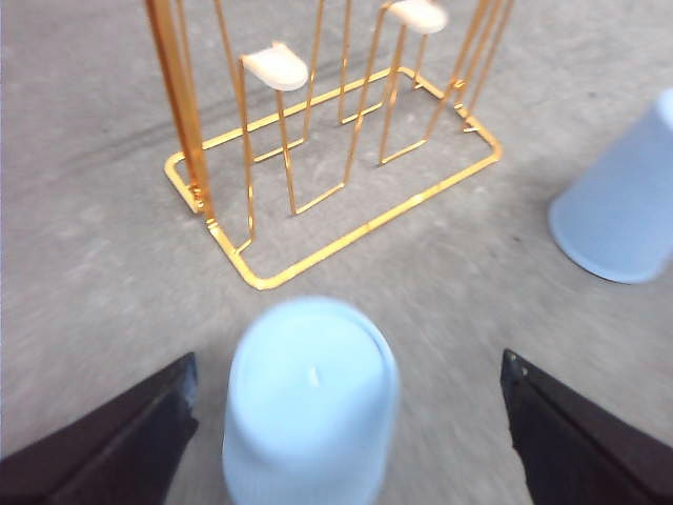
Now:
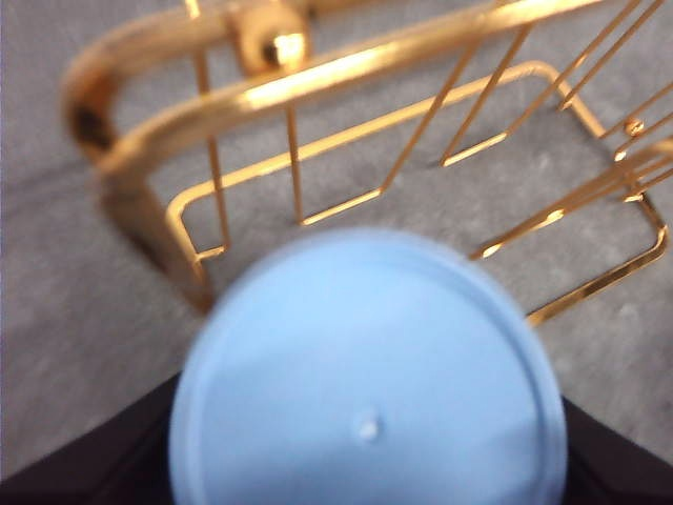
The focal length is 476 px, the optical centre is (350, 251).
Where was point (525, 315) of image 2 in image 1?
[410, 197]
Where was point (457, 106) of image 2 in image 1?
[349, 94]
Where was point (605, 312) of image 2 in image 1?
[464, 192]
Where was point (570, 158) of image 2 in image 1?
[427, 114]
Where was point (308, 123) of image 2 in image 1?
[251, 112]
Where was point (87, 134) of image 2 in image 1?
moved
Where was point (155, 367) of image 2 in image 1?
[166, 250]
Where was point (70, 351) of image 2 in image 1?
[108, 247]
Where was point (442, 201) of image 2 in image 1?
[346, 144]
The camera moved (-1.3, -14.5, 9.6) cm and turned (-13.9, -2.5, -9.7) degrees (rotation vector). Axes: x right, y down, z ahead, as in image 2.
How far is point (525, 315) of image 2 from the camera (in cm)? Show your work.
Match in image 1: (410, 197)
Lens distortion: small
Corrected for the turn = (410, 197) rotated by (13.9, 2.5, 9.7) degrees = (454, 88)
Shift in y = 88 - 315 = -227 px
Pixels from centre = 88 - 251 = -163 px
Depth = (focal length * move down - pixels from centre * move ahead) / shift = (476 * (-14.5) - (-163) * 9.6) / (-227) = (-6902 - (-1564.8)) / (-227) = -5337.2 / (-227) = 23.5 cm
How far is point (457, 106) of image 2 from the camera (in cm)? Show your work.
Match in image 1: (349, 94)
Lens distortion: small
Corrected for the turn = (349, 94) rotated by (13.9, 2.5, 9.7) degrees = (411, -44)
Shift in y = -44 - 106 = -150 px
Pixels from centre = -44 - 251 = -295 px
Depth = (focal length * move down - pixels from centre * move ahead) / shift = (476 * (-14.5) - (-295) * 9.6) / (-150) = (-6902 - (-2832)) / (-150) = -4070 / (-150) = 27.1 cm
